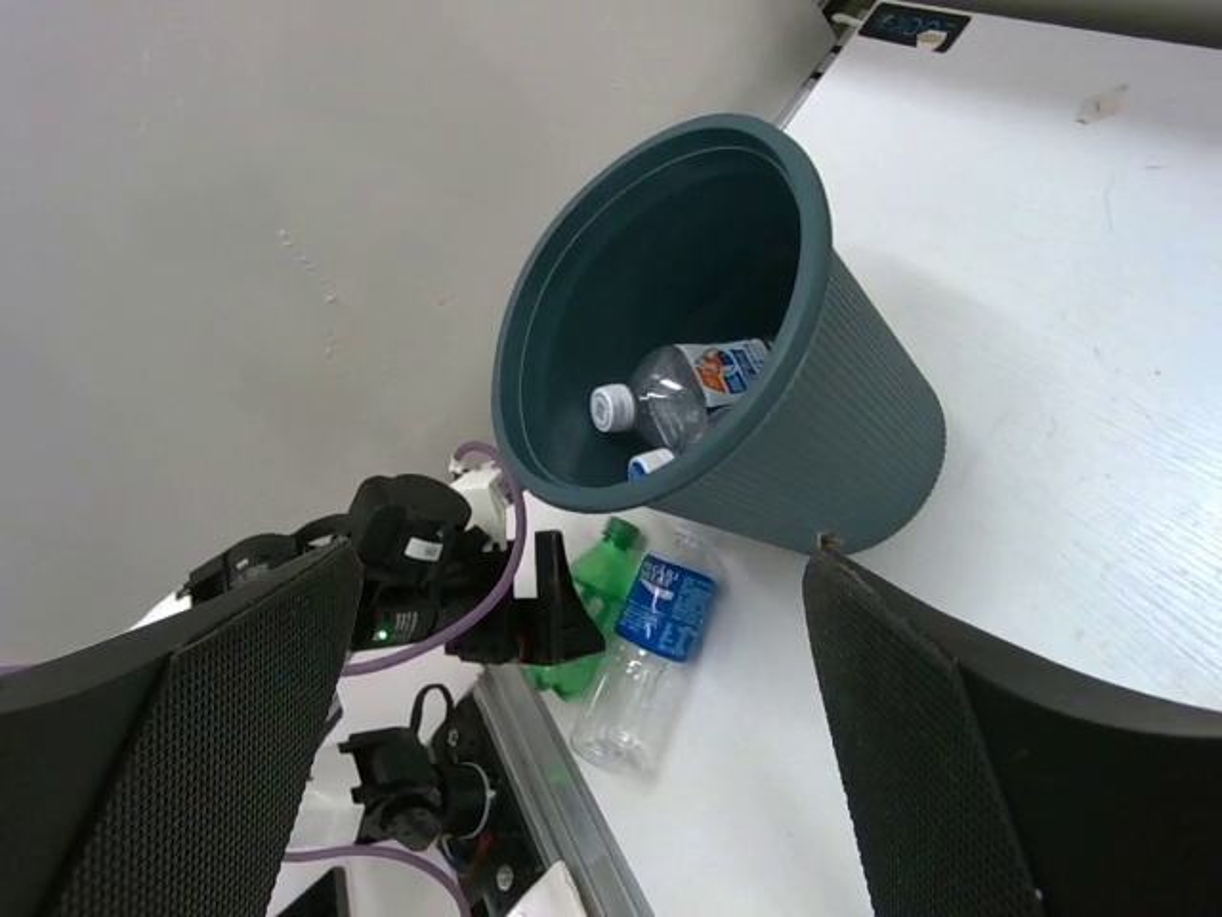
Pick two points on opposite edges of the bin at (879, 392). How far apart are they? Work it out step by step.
True span ≈ 21.1 cm
Edges: (516, 473), (862, 289)
Span in pixels = √((862 - 516)² + (473 - 289)²) = 392 px
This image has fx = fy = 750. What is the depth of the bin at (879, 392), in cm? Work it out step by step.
Distance = focal length · true span / span in pixels = 750 · 21.1 / 392 = 40.4 cm
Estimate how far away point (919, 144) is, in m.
0.613
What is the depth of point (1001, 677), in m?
0.082
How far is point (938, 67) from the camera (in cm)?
62.3
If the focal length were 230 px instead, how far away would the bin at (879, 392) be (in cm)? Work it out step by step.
Distance = focal length · true span / span in pixels = 230 · 21.1 / 392 = 12.4 cm
